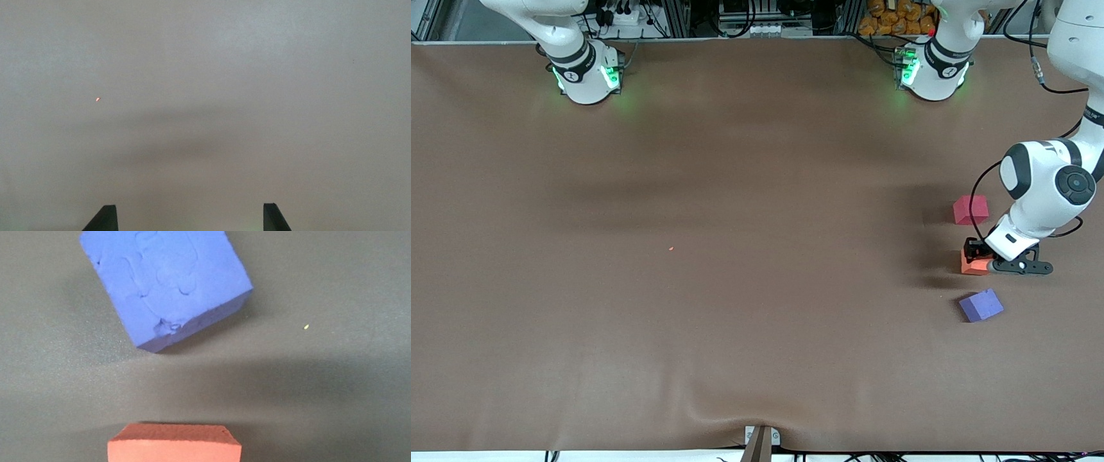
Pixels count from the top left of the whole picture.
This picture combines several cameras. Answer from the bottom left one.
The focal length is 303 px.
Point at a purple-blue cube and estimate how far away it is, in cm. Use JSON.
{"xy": [165, 266], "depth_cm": 13.7}
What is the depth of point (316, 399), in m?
0.20
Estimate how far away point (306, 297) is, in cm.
19.4
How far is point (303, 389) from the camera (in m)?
0.20
